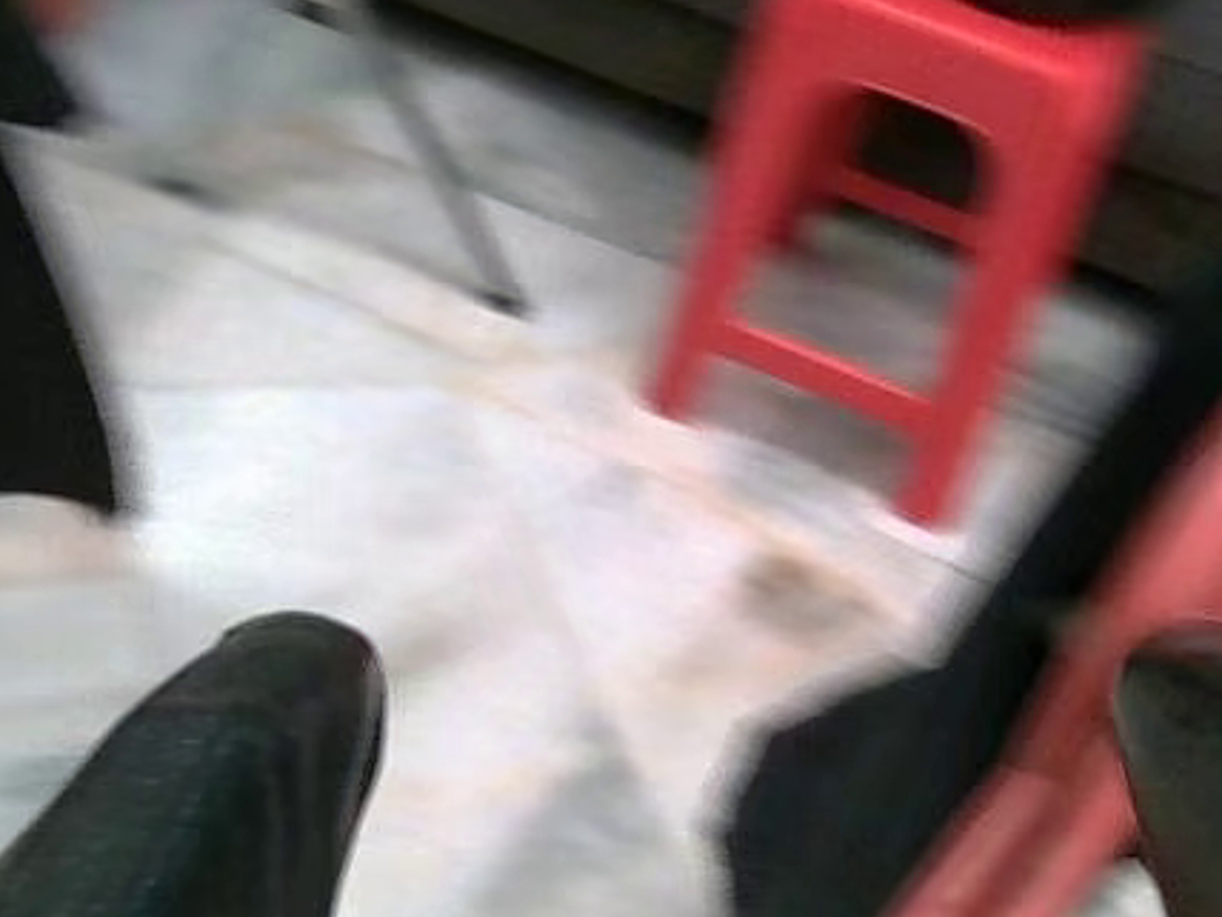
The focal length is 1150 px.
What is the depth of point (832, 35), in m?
0.897
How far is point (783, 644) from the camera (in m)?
1.034
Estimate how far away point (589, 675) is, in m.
0.984
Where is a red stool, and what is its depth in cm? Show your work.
Location: (849, 24)
Endpoints: (721, 138), (1048, 280)
Span in the image = sqrt((1048 - 721)^2 + (280 - 138)^2) = 357 px
Actual span: about 30.3 cm
Distance = focal length * actual span / span in the image = 1150 * 30.3 / 357 = 97.6 cm
